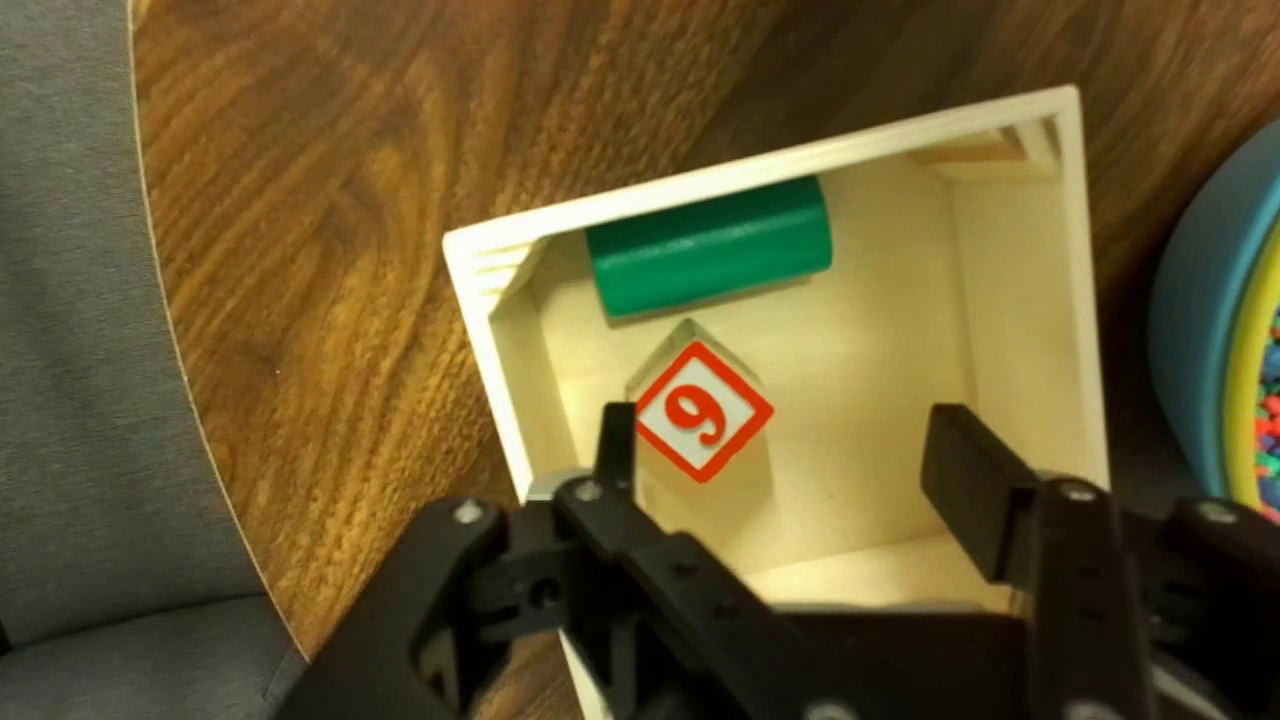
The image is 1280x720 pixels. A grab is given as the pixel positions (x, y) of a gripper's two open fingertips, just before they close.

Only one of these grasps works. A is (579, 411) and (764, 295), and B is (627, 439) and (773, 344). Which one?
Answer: B

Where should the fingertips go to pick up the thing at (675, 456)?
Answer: [[625, 329], [755, 447]]

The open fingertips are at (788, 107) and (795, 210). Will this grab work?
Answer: Yes

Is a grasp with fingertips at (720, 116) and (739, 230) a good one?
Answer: Yes

